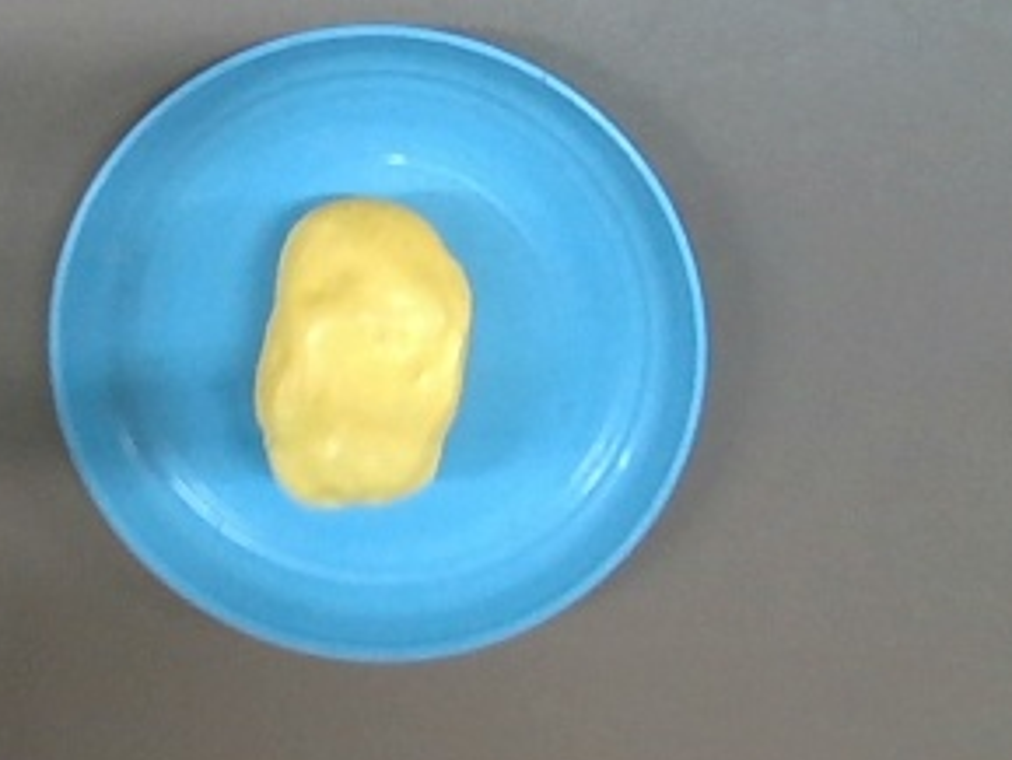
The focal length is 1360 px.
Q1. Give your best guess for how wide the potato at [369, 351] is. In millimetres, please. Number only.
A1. 57

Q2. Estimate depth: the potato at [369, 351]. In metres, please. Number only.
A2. 0.372

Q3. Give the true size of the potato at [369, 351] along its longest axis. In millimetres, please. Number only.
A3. 88

